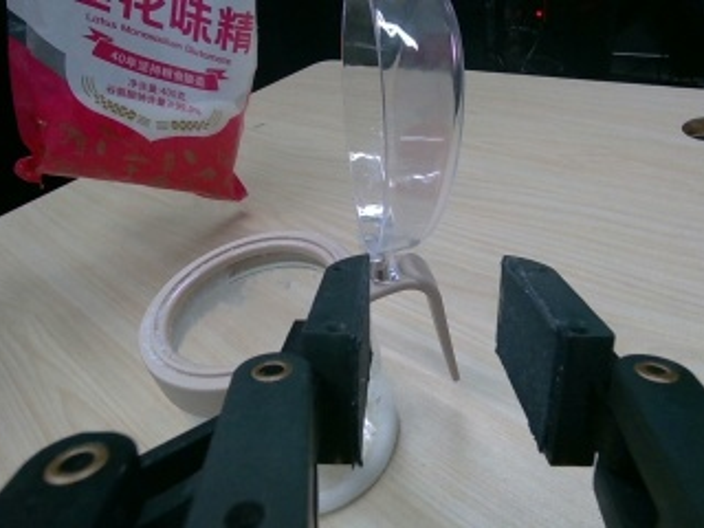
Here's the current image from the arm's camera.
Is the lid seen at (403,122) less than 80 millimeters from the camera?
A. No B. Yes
A
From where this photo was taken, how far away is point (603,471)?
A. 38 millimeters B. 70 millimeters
B
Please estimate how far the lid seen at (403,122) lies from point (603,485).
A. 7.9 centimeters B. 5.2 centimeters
A
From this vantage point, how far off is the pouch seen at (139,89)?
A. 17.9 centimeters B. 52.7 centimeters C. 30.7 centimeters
C
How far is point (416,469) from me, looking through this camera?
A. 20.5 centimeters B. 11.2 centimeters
A
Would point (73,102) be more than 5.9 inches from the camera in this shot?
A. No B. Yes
B
